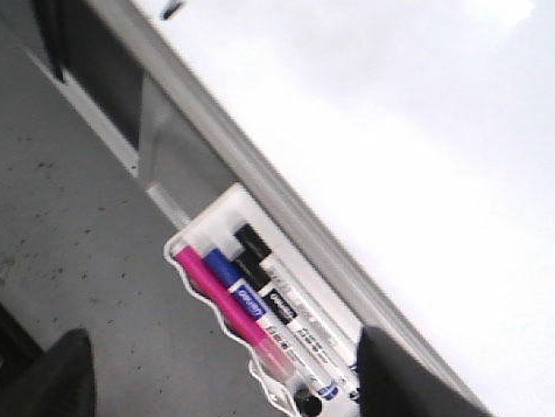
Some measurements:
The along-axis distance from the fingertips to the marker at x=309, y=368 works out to 10.2 in.
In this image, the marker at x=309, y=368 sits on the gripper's right.
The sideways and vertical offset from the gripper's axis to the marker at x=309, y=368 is 2.4 in to the right and 7.4 in down.
